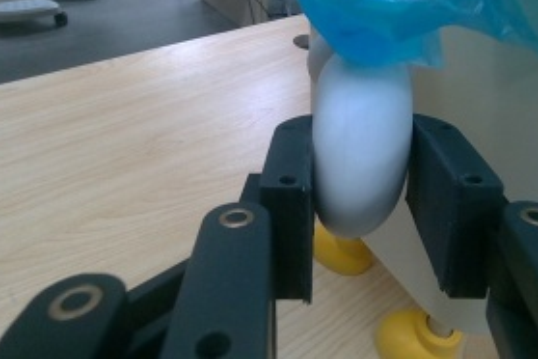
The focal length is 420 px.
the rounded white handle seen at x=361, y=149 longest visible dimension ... 3.5 centimeters
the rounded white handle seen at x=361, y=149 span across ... 2.1 centimeters
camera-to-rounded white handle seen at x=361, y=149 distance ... 8.5 centimeters
